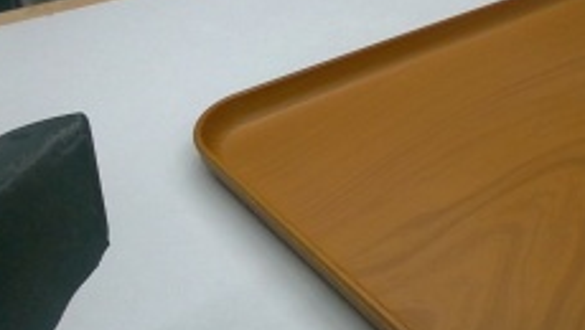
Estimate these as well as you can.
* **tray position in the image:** [509, 184]
